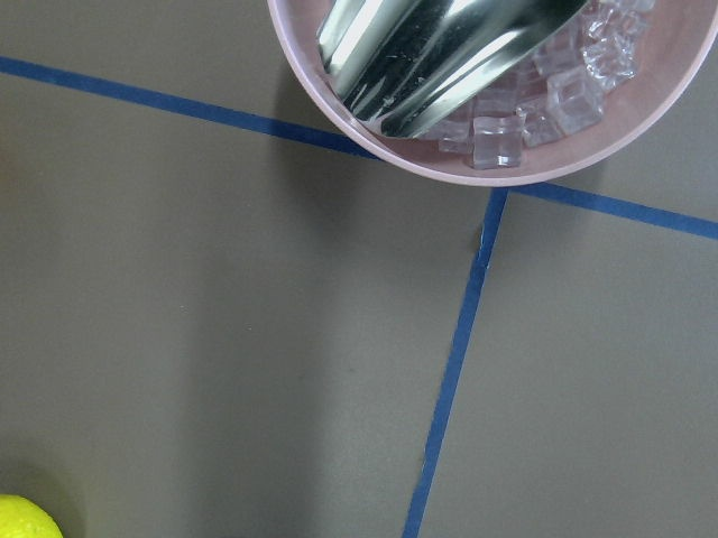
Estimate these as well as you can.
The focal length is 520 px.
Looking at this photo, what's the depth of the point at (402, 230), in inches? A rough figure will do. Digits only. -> 13
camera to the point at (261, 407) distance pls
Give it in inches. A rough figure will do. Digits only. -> 13
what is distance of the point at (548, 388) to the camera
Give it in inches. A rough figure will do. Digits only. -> 13
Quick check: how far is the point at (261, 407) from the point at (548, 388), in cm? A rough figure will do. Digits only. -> 19
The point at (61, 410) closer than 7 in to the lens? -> No.
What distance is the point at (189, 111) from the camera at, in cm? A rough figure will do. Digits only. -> 33
